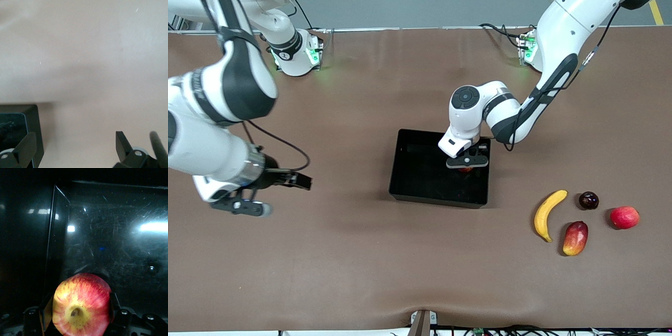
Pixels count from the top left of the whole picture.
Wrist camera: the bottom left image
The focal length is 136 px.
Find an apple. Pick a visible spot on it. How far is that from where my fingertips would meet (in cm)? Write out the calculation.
Where the fingertips would meet: pixel (81, 304), depth ≈ 16.4 cm
Apple: pixel (81, 305), depth ≈ 13.2 cm
Forward = object depth - fingertip depth = 13.2 - 16.4 = -3.2 cm
Right of the fingertips ≈ 0.2 cm
Down from the fingertips ≈ -1.2 cm
Total distance = sqrt(forward^2 + right^2 + down^2) = sqrt((-3.2)^2 + 0.2^2 + (-1.2)^2) = 3.4 cm
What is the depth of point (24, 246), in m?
0.146
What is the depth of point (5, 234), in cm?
12.0
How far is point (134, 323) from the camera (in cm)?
10.6
